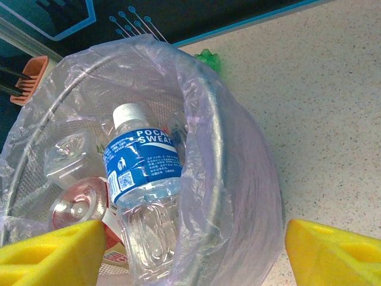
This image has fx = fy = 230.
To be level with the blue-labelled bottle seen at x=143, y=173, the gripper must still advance 0.08 m.
